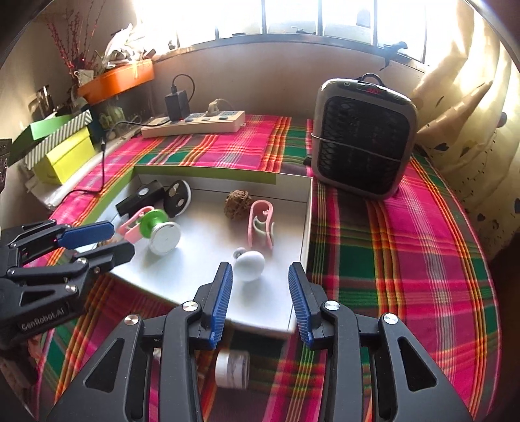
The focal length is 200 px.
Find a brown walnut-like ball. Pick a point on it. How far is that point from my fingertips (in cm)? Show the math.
Where the fingertips would meet: at (259, 273), depth ≈ 12.9 cm
Brown walnut-like ball: at (239, 203), depth ≈ 18.8 cm
Forward = object depth − fingertip depth = 18.8 − 12.9 = 5.9 cm
Right of the fingertips ≈ -1.9 cm
Down from the fingertips ≈ -5.1 cm
Distance = √(forward² + right² + down²) = √(5.9² + (-1.9)² + (-5.1)²) = 8.0 cm
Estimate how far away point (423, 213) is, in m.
0.20
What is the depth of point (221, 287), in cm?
9.4
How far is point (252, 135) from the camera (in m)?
0.36
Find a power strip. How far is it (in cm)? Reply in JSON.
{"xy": [226, 122], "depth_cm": 35.5}
